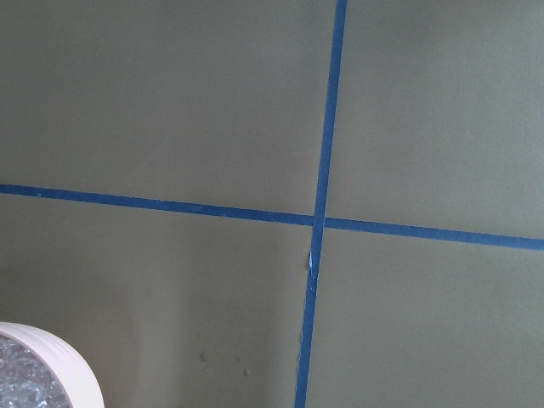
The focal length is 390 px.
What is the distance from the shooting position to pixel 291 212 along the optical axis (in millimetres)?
383

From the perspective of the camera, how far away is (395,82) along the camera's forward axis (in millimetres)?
383

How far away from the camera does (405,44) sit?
38.5 cm

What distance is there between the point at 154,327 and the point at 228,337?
2.93 inches

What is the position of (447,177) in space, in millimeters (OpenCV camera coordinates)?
(165, -24, 372)

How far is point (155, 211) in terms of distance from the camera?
1.300ft

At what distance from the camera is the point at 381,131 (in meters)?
0.381

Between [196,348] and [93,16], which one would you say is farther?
[93,16]

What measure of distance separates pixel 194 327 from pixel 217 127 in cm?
20.0

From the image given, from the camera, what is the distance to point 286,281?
1.243 ft

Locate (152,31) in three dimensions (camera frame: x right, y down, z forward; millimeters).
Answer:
(-126, -180, 411)

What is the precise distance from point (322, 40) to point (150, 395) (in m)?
0.389

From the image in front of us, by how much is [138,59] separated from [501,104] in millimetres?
363

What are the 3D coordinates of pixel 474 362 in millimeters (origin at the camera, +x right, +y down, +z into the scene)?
(184, 146, 358)

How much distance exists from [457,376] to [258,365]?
0.601 feet

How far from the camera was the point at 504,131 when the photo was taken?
0.371 m

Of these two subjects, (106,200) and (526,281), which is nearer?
(526,281)

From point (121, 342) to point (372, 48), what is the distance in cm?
38.2

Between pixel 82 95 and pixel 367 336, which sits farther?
pixel 82 95

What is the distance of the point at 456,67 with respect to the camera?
14.92 inches

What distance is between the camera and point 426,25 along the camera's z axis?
1.261ft
